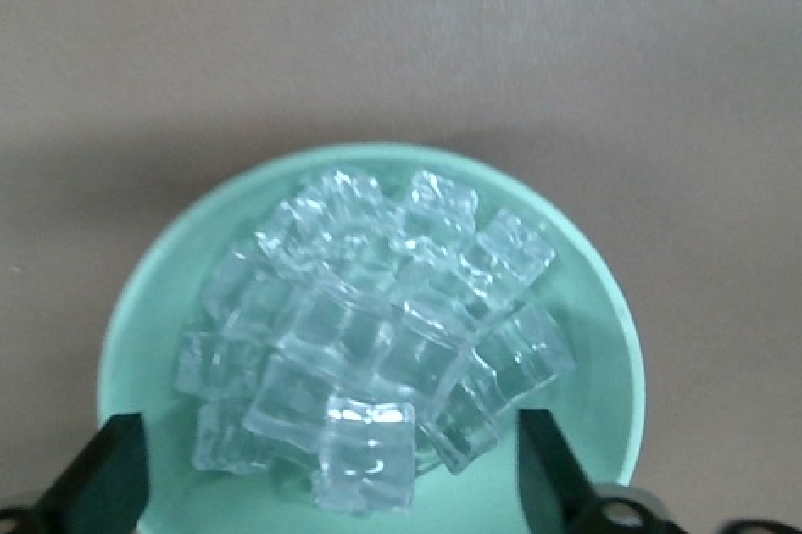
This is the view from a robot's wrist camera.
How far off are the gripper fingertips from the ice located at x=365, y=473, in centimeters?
3.6 cm
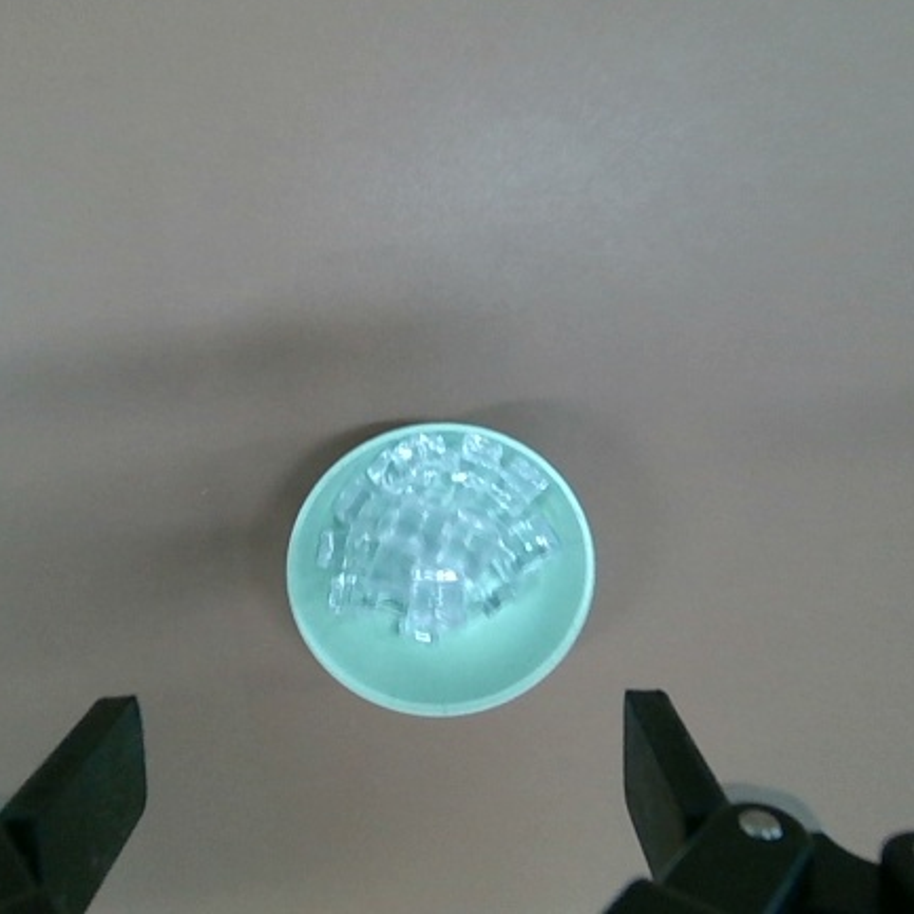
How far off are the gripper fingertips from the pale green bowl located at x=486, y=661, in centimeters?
22.9 cm
